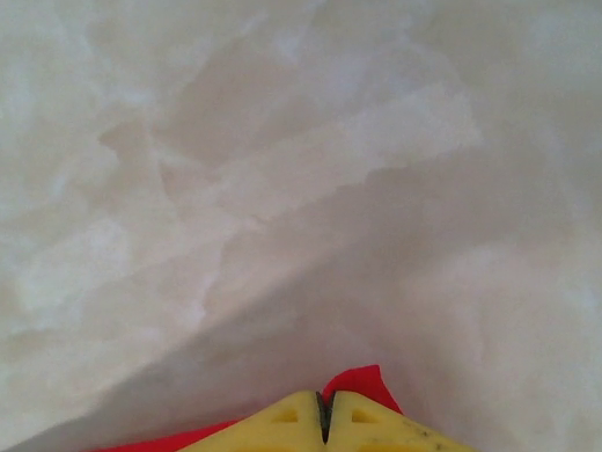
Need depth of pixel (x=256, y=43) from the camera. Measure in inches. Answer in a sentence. Pixel (x=256, y=43) lies at roughly 5 inches from the camera.
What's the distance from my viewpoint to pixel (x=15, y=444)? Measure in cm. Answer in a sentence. Measured from the camera, pixel (x=15, y=444) is 15 centimeters away.
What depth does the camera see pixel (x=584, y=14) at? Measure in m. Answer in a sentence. Along the camera's viewing axis, pixel (x=584, y=14) is 0.11 meters out.
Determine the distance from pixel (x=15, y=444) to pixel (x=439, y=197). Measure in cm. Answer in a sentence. The vector from pixel (x=15, y=444) to pixel (x=439, y=197) has a length of 15 centimeters.
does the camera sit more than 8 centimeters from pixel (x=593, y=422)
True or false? true
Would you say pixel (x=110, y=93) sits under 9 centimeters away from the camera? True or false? false
